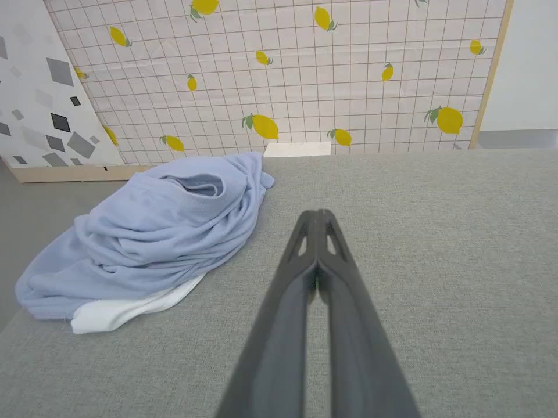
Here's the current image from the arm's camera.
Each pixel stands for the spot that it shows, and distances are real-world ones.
[request] What distance is there between point <430, 123> and point <72, 175>? A rough figure will do.
[reply] Roughly 1376 mm.
[request] Tell me the distance from the viewpoint to point <430, 123>. A rough figure will do.
[reply] The camera is 848 mm from point <430, 123>.
[request] Judge whether point <492, 374> lies more than 76 mm away from the camera.
[reply] yes
[request] Tell me how much more distant point <0, 164> is than point <175, 267>. A rough figure will do.
[reply] Around 1299 mm, I think.
[request] Which is further into the scene, point <343, 217> or point <72, 175>?
[reply] I'd go with point <72, 175>.
[request] Find the depth of point <77, 101>. A rough figure will do.
[reply] Roughly 991 mm from the viewpoint.
[request] How far are point <175, 267> and point <77, 101> from each other? A rough figure will do.
[reply] About 1032 mm apart.
